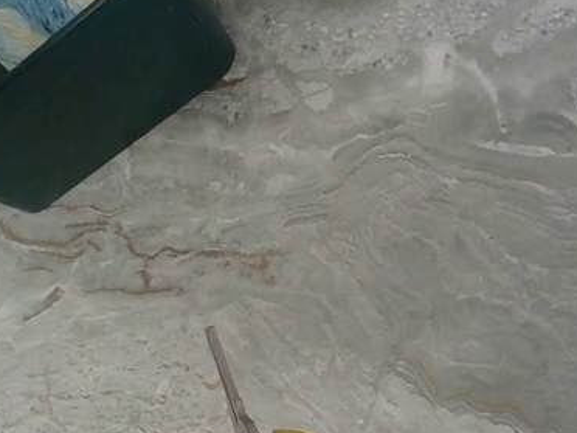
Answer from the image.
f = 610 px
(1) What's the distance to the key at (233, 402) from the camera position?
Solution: The camera is 22.2 centimetres from the key at (233, 402).
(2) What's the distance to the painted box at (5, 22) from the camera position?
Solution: The camera is 20.2 centimetres from the painted box at (5, 22).
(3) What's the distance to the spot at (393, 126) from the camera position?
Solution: The camera is 23.1 centimetres from the spot at (393, 126).
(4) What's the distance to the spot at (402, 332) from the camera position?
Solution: The camera is 21.4 centimetres from the spot at (402, 332).
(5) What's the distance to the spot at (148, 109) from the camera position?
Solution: The camera is 24.8 centimetres from the spot at (148, 109).
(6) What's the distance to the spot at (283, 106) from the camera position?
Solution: The camera is 24.7 centimetres from the spot at (283, 106).
